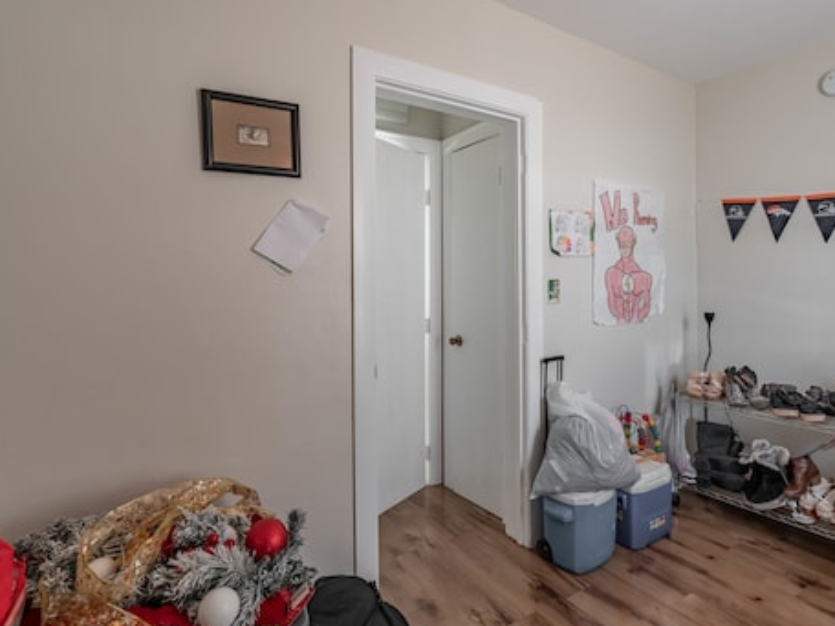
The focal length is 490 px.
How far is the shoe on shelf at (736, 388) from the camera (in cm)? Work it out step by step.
Opposite edges: (735, 366), (735, 405)
True span ≈ 20.7 cm
Span in pixels = 405 - 366 = 39 px
Depth = focal length · true span / span in pixels = 490 · 20.7 / 39 = 260.1 cm
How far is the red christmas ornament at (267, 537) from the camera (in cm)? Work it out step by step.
Opposite edges: (246, 537), (288, 537)
True span ≈ 10.3 cm
Span in pixels = 288 - 246 = 42 px
Depth = focal length · true span / span in pixels = 490 · 10.3 / 42 = 120.2 cm
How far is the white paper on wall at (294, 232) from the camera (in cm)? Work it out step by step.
Opposite edges: (311, 207), (271, 264)
True span ≈ 23.7 cm
Span in pixels = √((311 - 271)² + (264 - 207)²) = 70 px
Depth = focal length · true span / span in pixels = 490 · 23.7 / 70 = 165.9 cm
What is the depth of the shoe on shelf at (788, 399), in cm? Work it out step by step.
Opposite edges: (768, 397), (803, 397)
True span ≈ 17.5 cm
Span in pixels = 803 - 768 = 35 px
Depth = focal length · true span / span in pixels = 490 · 17.5 / 35 = 245.0 cm
